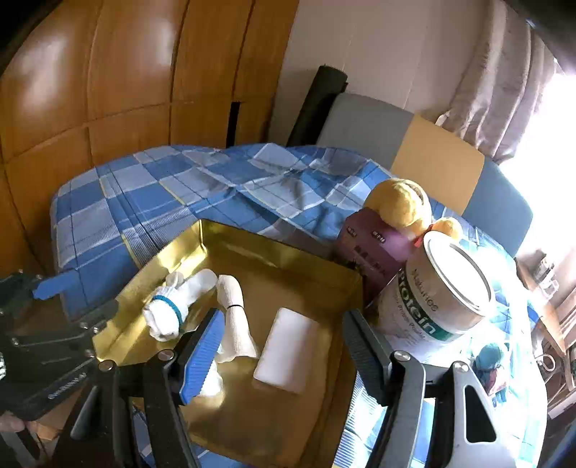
[INFO] depth at the spot at 387,278: 27.6 cm.
[INFO] viewer distance to the spot at 395,129: 76.1 cm.
[INFO] farther from lens, the spot at 200,161 or the spot at 408,154: The spot at 408,154.
[INFO] the spot at 460,269 vs the spot at 248,290 farther: The spot at 248,290.
